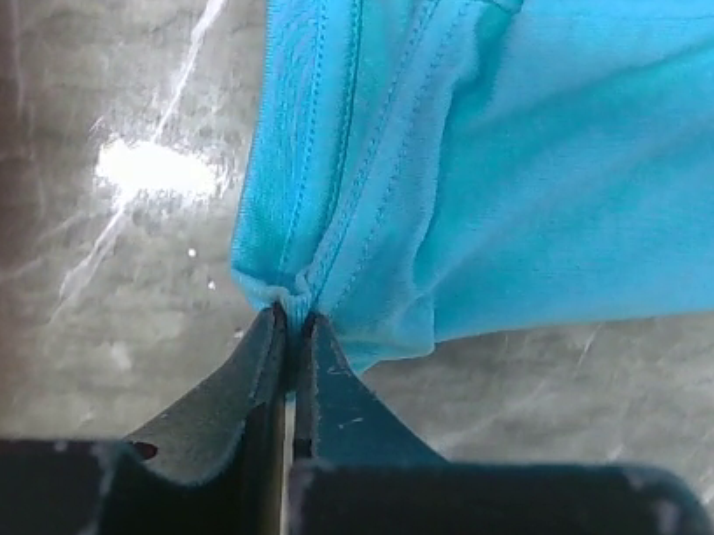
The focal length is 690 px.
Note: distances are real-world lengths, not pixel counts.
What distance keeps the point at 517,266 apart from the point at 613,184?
0.099 ft

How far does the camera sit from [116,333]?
0.189m

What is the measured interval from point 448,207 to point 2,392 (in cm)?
13.7

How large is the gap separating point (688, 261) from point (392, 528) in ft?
0.540

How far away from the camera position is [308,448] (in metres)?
0.079

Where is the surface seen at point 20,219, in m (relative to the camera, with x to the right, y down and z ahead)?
(-0.089, -0.013, 0.175)

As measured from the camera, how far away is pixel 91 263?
7.12 inches

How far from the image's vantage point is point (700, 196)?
0.558 feet

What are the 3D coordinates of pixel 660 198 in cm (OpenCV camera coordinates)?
(7.4, -1.7, 16.9)

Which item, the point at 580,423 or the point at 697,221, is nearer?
the point at 697,221

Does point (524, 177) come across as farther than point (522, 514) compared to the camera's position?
Yes

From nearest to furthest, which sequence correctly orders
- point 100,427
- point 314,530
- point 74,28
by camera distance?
point 314,530 → point 74,28 → point 100,427

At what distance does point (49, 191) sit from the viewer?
17.3 cm

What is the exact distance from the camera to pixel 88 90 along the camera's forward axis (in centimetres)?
16.5

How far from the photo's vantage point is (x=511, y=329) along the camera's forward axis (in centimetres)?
19.5

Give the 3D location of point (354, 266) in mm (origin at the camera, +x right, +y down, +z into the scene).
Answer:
(-1, 0, 155)

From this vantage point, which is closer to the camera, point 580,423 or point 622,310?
point 622,310

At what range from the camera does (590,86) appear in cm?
16.1

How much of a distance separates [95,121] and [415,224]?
0.084 metres

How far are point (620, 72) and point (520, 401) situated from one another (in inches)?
3.78

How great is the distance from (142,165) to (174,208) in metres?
0.014

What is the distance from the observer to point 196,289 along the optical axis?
0.185m

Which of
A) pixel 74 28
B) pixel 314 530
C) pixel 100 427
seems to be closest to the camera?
pixel 314 530
